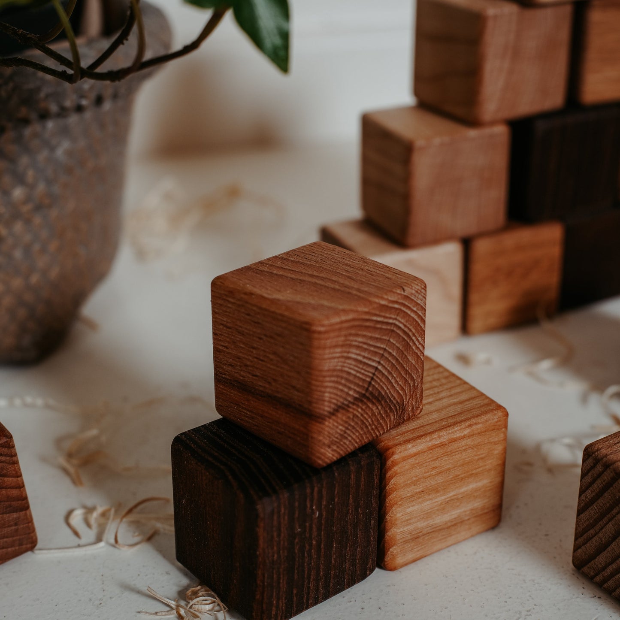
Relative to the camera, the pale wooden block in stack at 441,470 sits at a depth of 332 mm.
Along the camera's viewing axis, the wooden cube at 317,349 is 301 mm out.
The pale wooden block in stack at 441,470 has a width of 36 mm.
